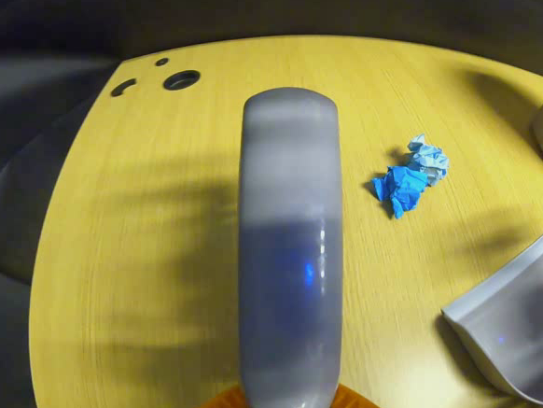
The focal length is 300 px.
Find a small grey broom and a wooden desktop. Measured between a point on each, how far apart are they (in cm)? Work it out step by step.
Small grey broom: at (288, 260), depth: about 10.1 cm
Wooden desktop: at (141, 278), depth: about 22.9 cm
Offset in the image plane: about 12.7 cm
Depth offset = 22.9 - 10.1 = 12.8 cm
Distance = sqrt(offset in the image plane^2 + depth offset^2) = sqrt(12.7^2 + 12.8^2) = 18.0 cm
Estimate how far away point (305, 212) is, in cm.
10.4
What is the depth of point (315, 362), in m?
0.098
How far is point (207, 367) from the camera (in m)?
0.202
